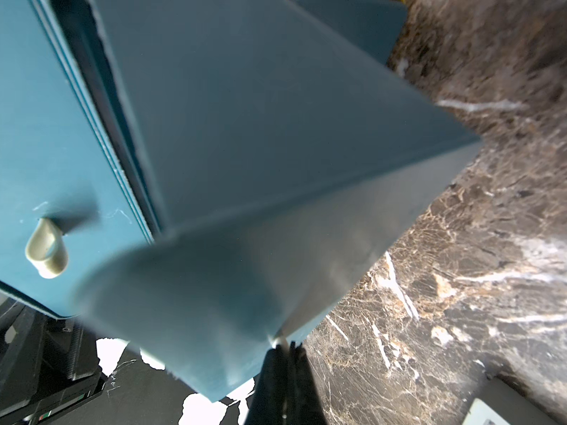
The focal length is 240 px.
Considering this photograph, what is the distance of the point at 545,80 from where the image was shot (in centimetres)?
9.2

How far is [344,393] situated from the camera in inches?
12.05

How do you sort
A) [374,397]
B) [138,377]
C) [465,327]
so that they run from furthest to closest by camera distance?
[138,377], [374,397], [465,327]

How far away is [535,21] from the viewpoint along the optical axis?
90 millimetres

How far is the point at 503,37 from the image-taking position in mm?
99

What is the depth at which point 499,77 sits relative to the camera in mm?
103

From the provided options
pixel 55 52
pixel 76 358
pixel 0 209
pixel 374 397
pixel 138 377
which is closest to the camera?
pixel 55 52

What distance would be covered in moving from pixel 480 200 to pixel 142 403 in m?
0.677

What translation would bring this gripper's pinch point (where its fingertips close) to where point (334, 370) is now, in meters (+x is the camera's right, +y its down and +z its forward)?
(0.068, 0.145, 0.221)

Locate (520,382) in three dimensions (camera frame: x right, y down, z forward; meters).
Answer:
(0.126, 0.085, 0.124)

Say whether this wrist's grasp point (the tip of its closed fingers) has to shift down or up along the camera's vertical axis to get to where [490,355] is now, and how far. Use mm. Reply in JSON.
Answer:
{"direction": "down", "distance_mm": 24}

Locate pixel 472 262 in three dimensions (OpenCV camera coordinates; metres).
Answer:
(0.104, 0.026, 0.130)

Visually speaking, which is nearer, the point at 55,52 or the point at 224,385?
the point at 55,52

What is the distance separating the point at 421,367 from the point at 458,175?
143mm

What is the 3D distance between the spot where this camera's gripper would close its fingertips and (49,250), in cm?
11.1

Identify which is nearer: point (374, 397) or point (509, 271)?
point (509, 271)

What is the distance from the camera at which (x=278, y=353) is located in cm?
8.3

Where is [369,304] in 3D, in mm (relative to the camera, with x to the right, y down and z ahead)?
(79, 78, 216)

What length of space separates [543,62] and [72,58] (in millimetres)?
165

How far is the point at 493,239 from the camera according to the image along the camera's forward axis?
0.119 meters

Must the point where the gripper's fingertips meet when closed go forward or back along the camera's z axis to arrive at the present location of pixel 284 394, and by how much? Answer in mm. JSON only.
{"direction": "back", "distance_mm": 26}

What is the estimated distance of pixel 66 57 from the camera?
74 millimetres

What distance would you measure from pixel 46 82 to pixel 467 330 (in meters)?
0.224

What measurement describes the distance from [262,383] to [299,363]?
0.014 m

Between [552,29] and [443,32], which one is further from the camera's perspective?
[443,32]

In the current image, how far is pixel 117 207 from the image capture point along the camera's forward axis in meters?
0.124

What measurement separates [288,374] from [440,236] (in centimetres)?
12.0
